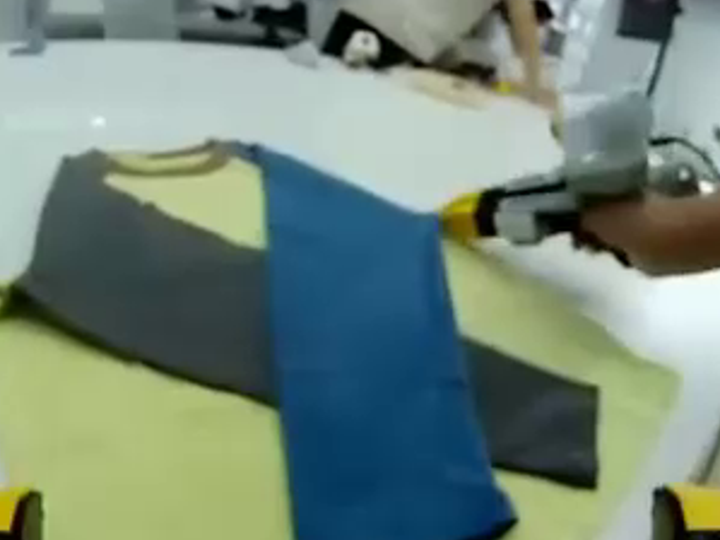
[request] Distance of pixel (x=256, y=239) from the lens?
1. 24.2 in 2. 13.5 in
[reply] 2
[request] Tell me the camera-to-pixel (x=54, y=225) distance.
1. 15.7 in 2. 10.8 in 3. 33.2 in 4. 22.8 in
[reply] 2
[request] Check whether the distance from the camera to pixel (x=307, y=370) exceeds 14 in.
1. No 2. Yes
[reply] 1
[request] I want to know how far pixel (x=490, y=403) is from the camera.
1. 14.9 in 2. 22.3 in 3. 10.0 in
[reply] 3
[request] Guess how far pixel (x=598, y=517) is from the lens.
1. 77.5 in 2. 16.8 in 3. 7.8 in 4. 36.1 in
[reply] 3
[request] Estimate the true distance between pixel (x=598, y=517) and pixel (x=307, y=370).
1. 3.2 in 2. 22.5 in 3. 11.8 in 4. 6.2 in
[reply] 4
